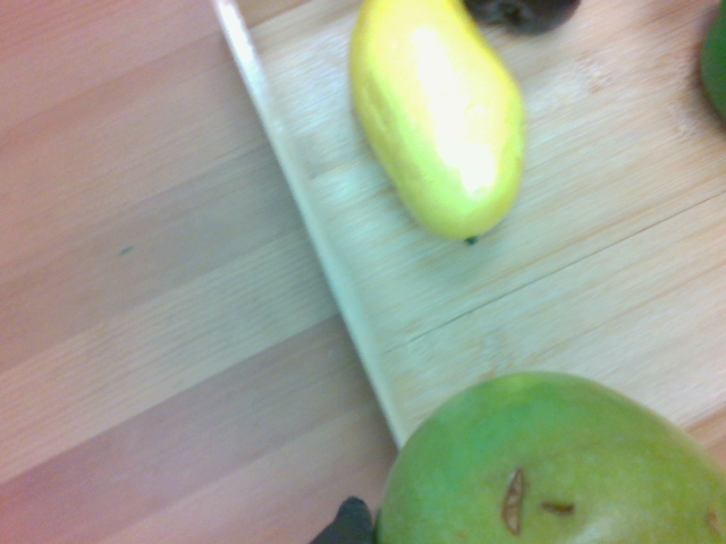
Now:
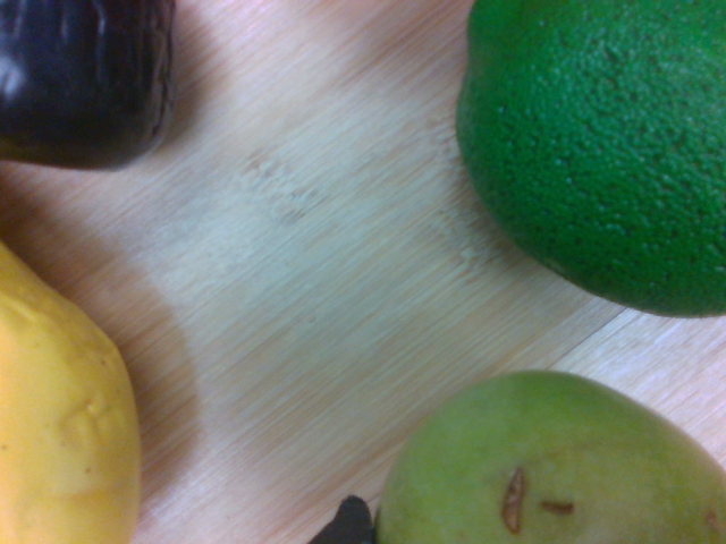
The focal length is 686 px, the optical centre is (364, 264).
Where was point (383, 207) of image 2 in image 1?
[643, 94]
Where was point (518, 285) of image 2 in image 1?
[707, 149]
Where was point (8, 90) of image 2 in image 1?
out of view
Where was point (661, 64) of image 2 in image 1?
out of view
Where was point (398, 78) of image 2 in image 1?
[662, 32]
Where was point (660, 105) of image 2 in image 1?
out of view
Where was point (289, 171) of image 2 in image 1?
[598, 65]
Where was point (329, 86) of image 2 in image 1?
[626, 28]
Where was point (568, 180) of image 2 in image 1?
out of view
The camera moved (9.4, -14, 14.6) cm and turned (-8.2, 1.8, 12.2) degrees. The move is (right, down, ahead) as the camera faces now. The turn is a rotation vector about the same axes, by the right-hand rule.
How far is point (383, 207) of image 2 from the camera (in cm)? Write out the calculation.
Match in image 1: (643, 94)
Lens distortion: small
With the camera's turn undone = (643, 94) rotated by (8.2, -1.8, -12.2) degrees = (578, -68)
Parallax in y = -68 - 207 = -275 px
Pixels from centre = -68 - 264 = -332 px
Depth = (focal length * move down - pixels from centre * move ahead) / parallax = (686 * (-14) - (-332) * 14.6) / (-275) = (-9604 - (-4847.2)) / (-275) = -4756.8 / (-275) = 17.3 cm
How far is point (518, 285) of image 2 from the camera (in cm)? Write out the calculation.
Match in image 1: (707, 149)
Lens distortion: small
With the camera's turn undone = (707, 149) rotated by (8.2, -1.8, -12.2) degrees = (651, -23)
Parallax in y = -23 - 285 = -308 px
Pixels from centre = -23 - 264 = -287 px
Depth = (focal length * move down - pixels from centre * move ahead) / parallax = (686 * (-14) - (-287) * 14.6) / (-308) = (-9604 - (-4190.2)) / (-308) = -5413.8 / (-308) = 17.6 cm
